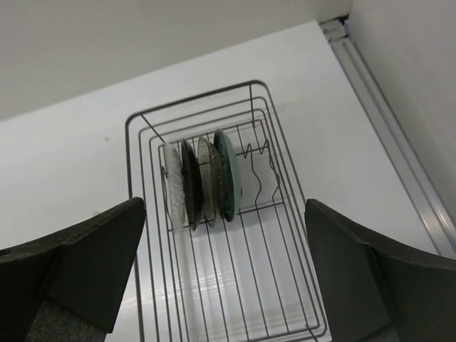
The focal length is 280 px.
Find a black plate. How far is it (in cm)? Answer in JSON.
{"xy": [190, 167], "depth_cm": 40.7}
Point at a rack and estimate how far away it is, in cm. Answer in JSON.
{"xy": [236, 281], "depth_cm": 46.1}
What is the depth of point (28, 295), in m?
0.067
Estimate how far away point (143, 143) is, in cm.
58.8
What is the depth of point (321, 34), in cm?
61.6
